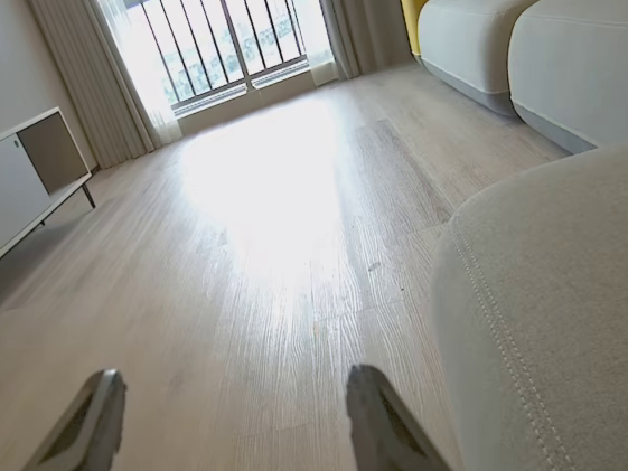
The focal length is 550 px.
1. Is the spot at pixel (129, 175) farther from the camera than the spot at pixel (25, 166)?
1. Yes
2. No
1
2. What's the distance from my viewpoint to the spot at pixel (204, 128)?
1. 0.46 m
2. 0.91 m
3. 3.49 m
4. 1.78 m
3
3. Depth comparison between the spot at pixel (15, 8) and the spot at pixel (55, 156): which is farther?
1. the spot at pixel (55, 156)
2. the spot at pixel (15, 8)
2
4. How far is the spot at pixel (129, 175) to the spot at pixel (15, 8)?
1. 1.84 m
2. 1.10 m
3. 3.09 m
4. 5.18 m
2
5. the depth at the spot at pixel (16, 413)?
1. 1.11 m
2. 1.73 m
1
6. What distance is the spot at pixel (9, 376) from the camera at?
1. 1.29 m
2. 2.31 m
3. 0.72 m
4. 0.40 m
1
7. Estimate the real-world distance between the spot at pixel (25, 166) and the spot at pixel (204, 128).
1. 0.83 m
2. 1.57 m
2
